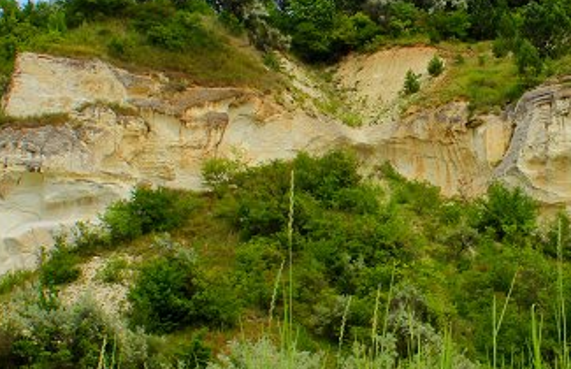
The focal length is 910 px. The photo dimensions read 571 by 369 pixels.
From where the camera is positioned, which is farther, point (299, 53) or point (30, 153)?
point (299, 53)

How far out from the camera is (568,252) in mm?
18679

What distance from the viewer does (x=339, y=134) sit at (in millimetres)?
24689

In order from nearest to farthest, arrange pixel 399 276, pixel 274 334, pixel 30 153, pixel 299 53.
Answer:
pixel 274 334, pixel 399 276, pixel 30 153, pixel 299 53

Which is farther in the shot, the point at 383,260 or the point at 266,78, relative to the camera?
the point at 266,78

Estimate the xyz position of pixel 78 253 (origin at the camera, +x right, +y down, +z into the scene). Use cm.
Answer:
(-440, 150, 2022)

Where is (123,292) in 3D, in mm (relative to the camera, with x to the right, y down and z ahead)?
(-3109, 2107, 18213)

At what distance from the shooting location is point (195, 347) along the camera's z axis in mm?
14460

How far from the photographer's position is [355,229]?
1978 cm

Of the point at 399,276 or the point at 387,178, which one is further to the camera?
the point at 387,178

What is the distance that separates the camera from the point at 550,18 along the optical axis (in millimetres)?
26741

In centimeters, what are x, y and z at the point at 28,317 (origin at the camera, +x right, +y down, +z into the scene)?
(-372, 195, 1387)

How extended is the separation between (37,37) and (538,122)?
12.8m

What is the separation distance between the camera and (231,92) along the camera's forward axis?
23968 mm

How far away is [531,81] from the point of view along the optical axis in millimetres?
23701

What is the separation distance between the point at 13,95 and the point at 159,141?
3.45 m

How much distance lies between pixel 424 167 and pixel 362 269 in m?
6.94

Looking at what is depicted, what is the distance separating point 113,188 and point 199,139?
277cm

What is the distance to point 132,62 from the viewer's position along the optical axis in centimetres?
2441

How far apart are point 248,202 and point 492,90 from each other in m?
7.93

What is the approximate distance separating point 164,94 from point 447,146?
24.5 ft

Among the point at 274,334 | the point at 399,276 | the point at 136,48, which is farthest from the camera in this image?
the point at 136,48

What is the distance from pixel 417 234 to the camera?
20668 mm
